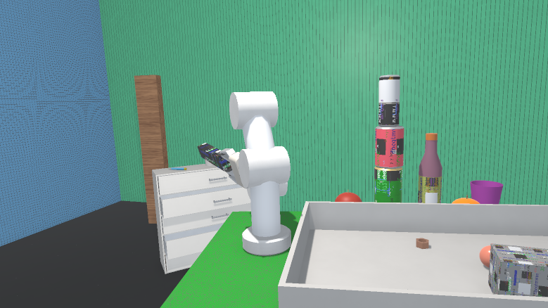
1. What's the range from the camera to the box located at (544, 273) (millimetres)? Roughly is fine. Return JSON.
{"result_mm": 468}
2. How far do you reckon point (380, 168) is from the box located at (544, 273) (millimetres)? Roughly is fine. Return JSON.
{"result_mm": 442}
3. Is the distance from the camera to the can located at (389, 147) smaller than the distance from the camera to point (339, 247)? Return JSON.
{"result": false}
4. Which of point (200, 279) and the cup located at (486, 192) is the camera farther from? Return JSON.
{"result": "cup located at (486, 192)"}
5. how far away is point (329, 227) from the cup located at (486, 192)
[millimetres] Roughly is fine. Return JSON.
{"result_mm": 433}
